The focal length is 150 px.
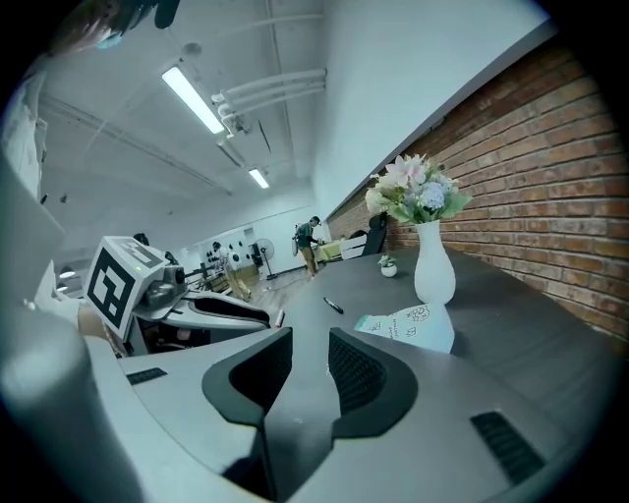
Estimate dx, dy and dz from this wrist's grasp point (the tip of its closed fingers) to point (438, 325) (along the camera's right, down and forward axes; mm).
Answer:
(194, 48, 56)

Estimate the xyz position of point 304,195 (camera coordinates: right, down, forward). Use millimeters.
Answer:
(-181, -2101, 4947)

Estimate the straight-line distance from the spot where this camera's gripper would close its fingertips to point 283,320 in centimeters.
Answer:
40.3

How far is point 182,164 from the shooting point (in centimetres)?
238.0

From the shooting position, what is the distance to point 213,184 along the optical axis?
3.770m

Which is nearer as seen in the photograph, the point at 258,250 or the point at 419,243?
the point at 419,243

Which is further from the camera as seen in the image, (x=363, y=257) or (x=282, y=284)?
(x=282, y=284)

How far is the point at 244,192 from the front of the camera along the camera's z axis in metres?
4.840

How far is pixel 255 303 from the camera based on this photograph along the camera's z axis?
10.026 feet

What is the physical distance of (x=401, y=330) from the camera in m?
0.209

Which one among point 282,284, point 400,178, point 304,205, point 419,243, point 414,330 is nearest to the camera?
point 414,330

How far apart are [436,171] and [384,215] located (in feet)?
3.839

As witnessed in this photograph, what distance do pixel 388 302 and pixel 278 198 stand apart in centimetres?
519.9

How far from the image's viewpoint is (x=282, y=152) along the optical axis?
315.8 centimetres

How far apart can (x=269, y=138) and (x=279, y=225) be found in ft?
9.514

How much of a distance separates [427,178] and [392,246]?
1.365m

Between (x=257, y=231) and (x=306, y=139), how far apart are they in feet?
11.154

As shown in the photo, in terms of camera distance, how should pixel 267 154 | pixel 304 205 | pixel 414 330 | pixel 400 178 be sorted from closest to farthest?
1. pixel 414 330
2. pixel 400 178
3. pixel 267 154
4. pixel 304 205

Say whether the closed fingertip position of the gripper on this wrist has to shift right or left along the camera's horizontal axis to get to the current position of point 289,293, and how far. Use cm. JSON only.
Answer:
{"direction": "left", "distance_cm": 41.6}

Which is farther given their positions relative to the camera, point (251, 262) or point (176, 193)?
point (251, 262)

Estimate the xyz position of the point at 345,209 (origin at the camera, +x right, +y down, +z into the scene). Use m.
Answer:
(0.686, -0.883, 2.702)

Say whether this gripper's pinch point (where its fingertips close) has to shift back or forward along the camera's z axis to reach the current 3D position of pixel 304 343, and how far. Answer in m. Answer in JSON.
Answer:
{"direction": "forward", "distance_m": 0.224}

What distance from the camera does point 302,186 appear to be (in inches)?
193.11

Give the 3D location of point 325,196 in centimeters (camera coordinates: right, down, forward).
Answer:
(38.8, -139.8, 334.3)

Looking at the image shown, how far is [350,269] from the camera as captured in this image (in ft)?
2.733

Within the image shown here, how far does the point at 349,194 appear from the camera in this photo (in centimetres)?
190.2

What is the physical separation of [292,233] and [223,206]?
274.6 cm
